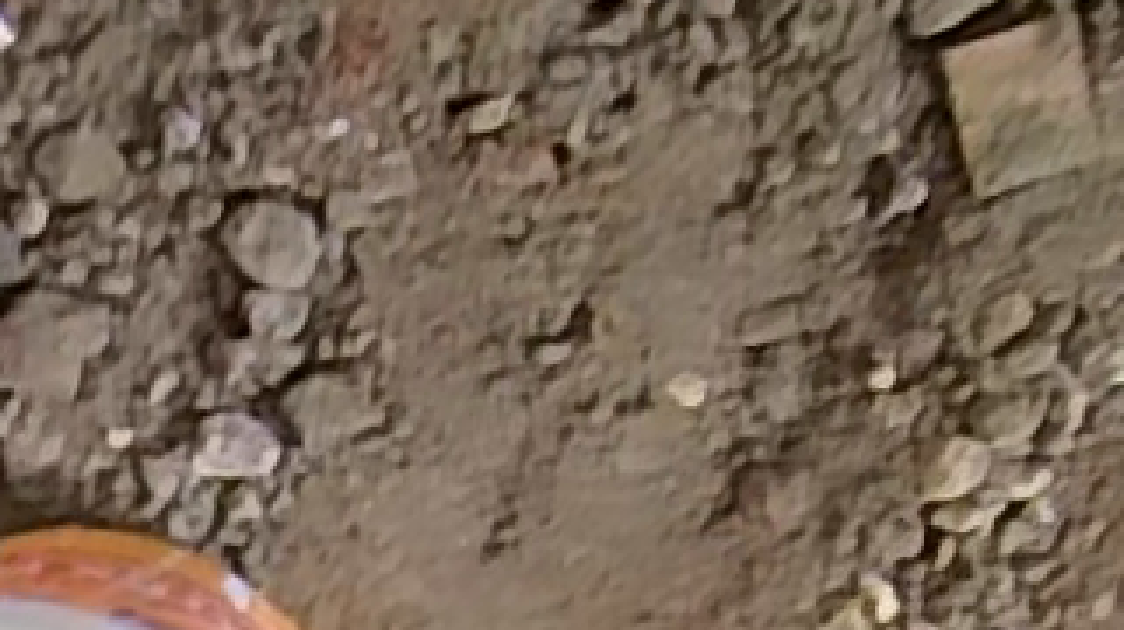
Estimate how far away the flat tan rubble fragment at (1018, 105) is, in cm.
58.0
